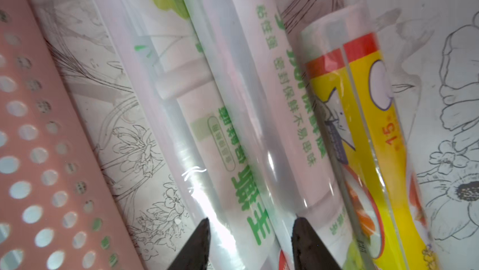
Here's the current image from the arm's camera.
Question: Tell me which way the pink perforated basket at (60, 245) should move sideways to be centred in the frame.
Answer: right

Question: Quick check: is the end effector to the right of the yellow-labelled plastic-wrap roll?
Answer: nope

Question: Which way in the image, up or down, should the robot move the pink perforated basket at (60, 245) to put it at the yellow-labelled plastic-wrap roll?
Answer: up

